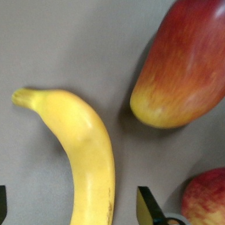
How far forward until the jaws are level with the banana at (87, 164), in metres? 0.015 metres
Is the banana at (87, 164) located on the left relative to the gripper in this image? no
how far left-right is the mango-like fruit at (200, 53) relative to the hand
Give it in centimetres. right: 8.2 centimetres
